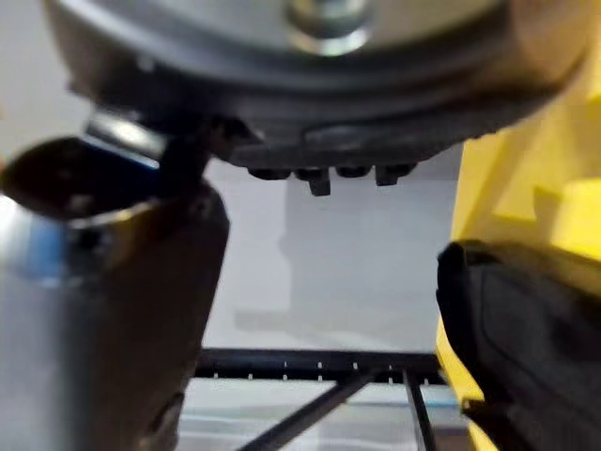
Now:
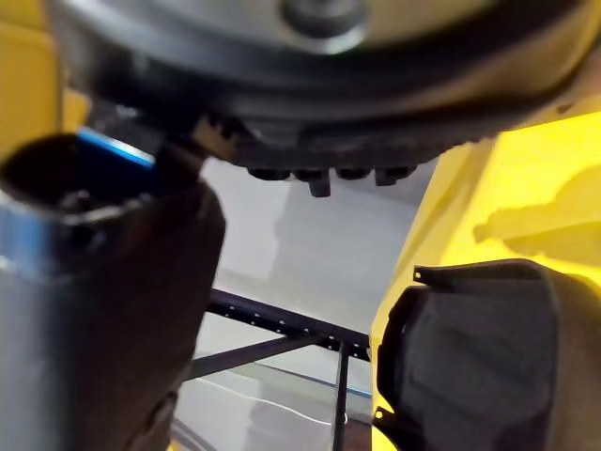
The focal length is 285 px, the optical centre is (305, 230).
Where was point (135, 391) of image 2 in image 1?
on the gripper
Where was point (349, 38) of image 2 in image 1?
moved
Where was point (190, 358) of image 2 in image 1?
on the gripper
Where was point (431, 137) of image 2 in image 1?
on the gripper
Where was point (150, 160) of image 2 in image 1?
moved
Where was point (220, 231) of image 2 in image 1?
on the gripper
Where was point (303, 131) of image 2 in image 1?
on the gripper
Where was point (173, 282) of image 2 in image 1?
on the gripper
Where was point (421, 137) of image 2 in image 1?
on the gripper
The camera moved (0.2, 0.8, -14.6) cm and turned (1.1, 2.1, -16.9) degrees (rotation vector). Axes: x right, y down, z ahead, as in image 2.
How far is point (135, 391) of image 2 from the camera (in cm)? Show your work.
Match in image 1: it moves with the camera, so can't triangulate
Depth ≈ 6.0 cm
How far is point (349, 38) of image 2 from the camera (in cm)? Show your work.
Match in image 1: it moved, so can't triangulate
Depth ≈ 4.5 cm
